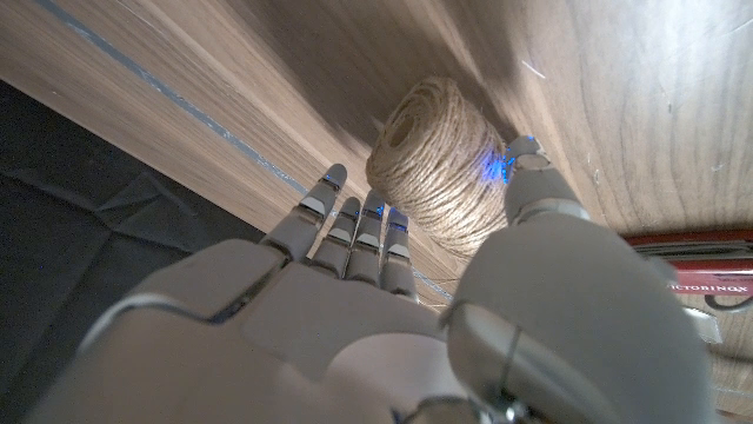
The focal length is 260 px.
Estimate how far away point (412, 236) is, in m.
0.332
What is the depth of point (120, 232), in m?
0.402
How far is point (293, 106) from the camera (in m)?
0.203
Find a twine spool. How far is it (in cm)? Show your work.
Pixel: (435, 172)
Opposite edges: (403, 212), (490, 125)
Span in the image = sqrt((490 - 403)**2 + (212 - 125)**2) = 123 px
True span ~ 6.0 cm
Depth = focal length * true span / span in the image = 260 * 6.0 / 123 = 12.7 cm
